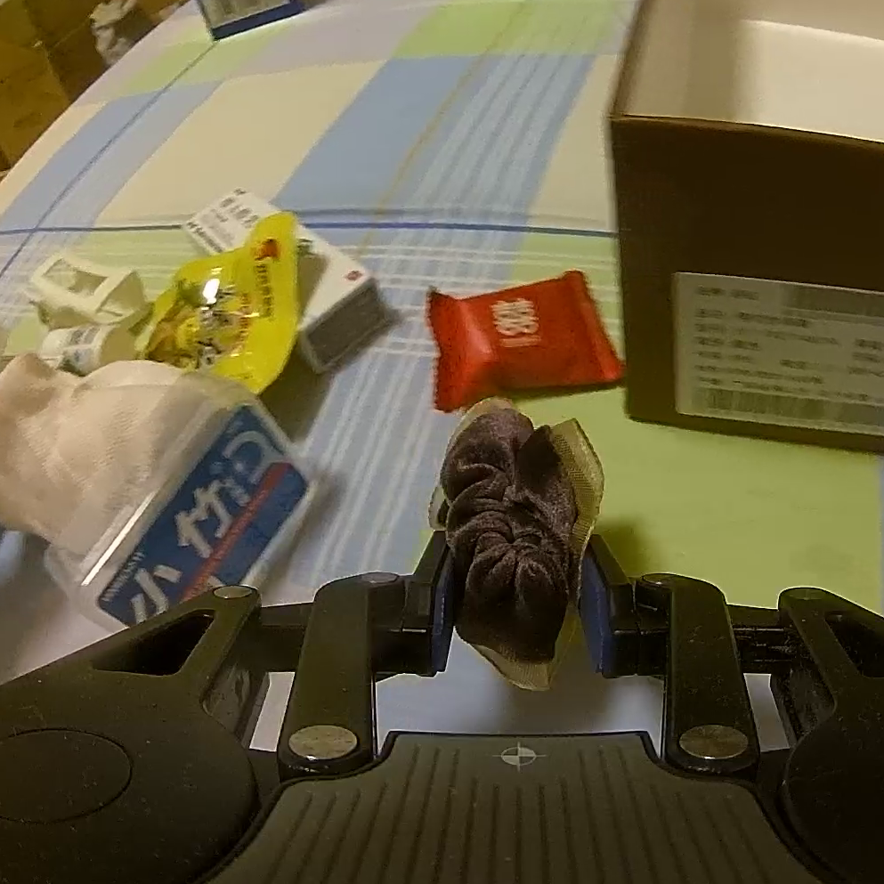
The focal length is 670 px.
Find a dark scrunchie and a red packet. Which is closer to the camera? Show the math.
Dark scrunchie: pixel (511, 515), depth ≈ 12.7 cm
Red packet: pixel (541, 335), depth ≈ 23.0 cm
Depths: 12.7 < 23.0
Answer: dark scrunchie
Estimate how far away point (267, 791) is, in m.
0.052
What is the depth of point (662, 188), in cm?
14.4
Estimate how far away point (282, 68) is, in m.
0.443
